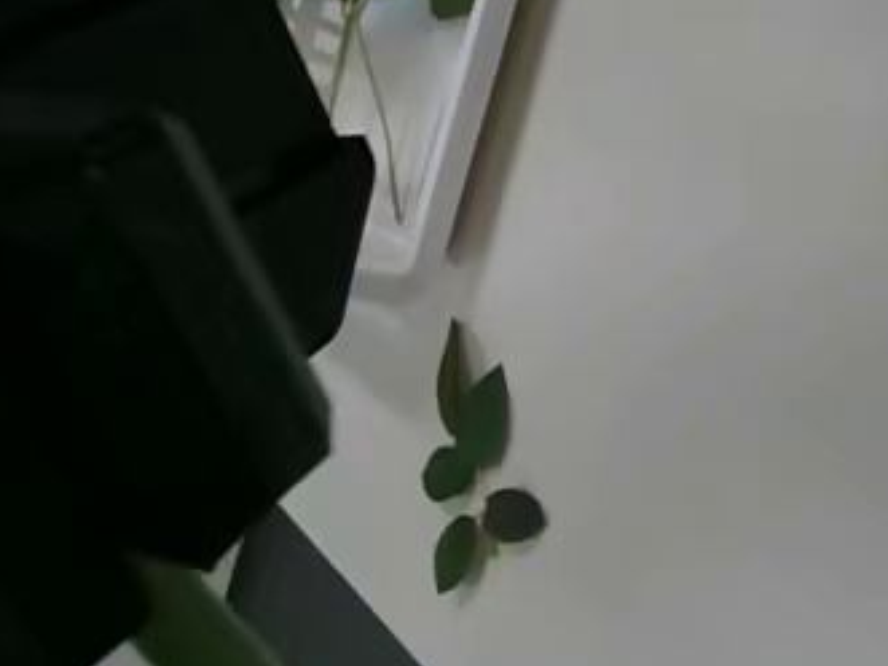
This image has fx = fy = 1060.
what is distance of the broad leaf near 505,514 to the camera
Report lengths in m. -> 0.550
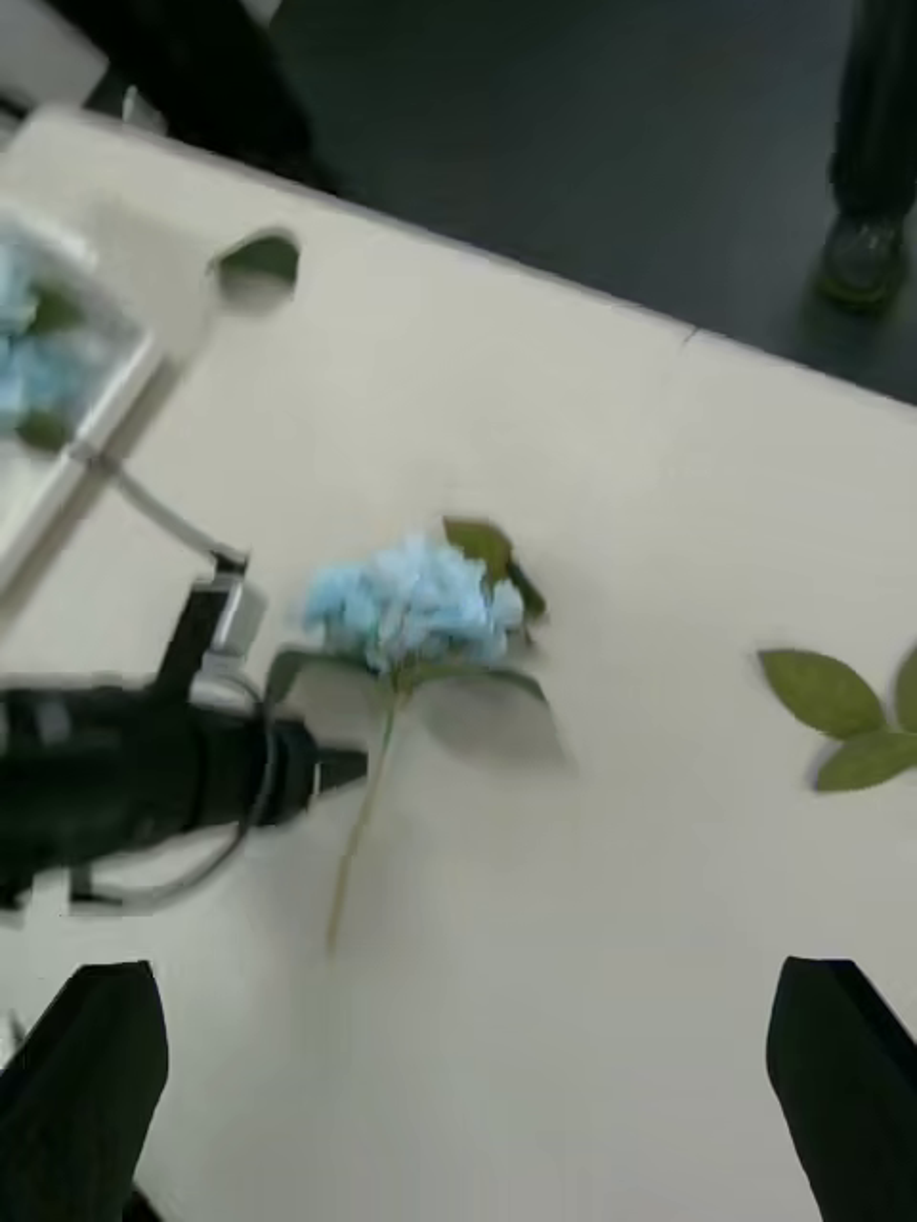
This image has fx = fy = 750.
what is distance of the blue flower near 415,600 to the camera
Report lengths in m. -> 0.464
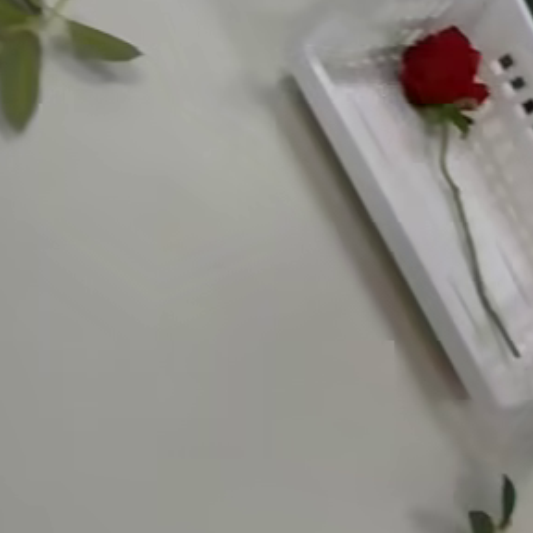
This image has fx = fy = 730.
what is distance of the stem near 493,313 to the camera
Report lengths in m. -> 0.676
